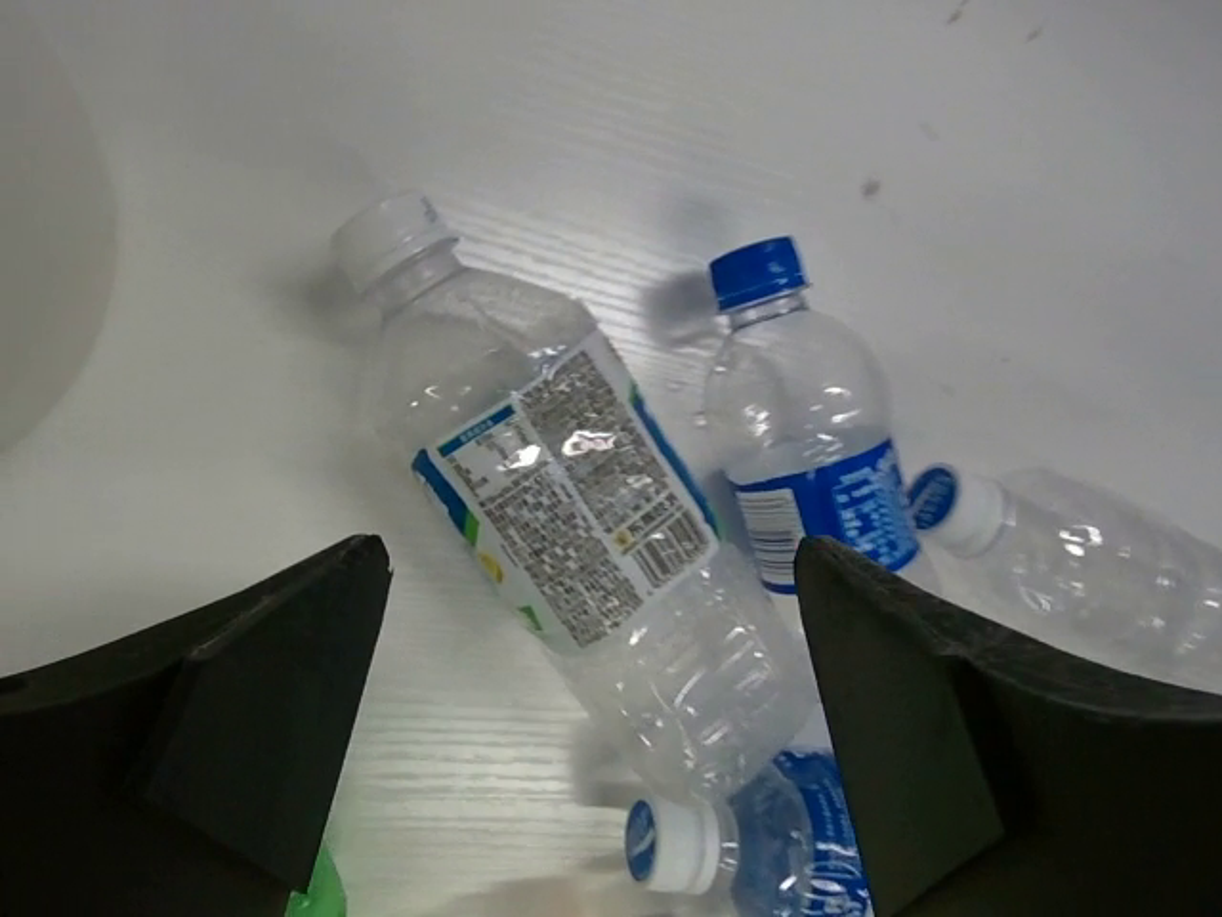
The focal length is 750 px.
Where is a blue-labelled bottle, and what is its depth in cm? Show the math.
Position in the image: (795, 390)
Edges: (717, 448), (888, 405)
Size in pixels = √((888 − 717)² + (448 − 405)²) = 176 px
Actual size ≈ 5.7 cm
Distance = focal length × actual size / size in pixels = 750 × 5.7 / 176 = 24.3 cm
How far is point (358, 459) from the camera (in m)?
0.233
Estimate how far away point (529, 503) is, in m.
0.191
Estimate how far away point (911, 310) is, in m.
0.305
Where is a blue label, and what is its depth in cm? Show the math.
Position in the image: (850, 501)
Edges: (753, 545), (905, 501)
Size in pixels = √((905 − 753)² + (545 − 501)²) = 158 px
Actual size ≈ 5.1 cm
Distance = focal length × actual size / size in pixels = 750 × 5.1 / 158 = 24.2 cm
